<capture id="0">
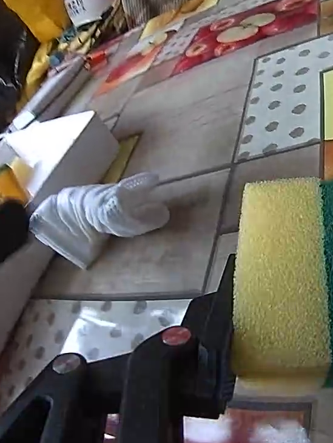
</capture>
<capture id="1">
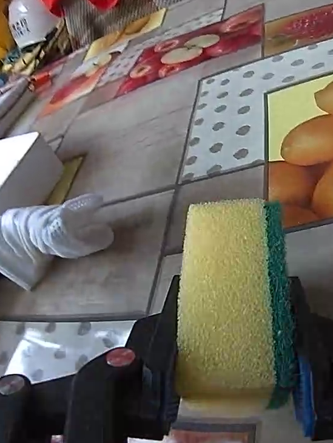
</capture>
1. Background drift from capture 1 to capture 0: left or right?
Right.
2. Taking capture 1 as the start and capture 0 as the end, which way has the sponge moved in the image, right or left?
Right.
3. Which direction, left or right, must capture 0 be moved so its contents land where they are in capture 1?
Left.
